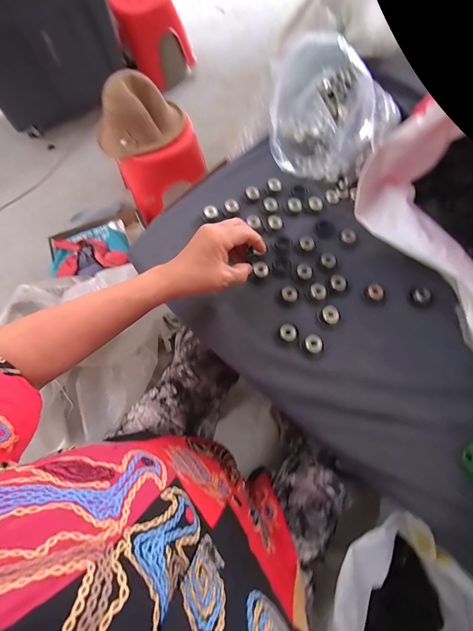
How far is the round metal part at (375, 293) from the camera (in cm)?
42.0
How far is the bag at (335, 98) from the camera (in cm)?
48.2
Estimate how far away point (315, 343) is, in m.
0.385
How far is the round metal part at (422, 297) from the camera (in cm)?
41.6
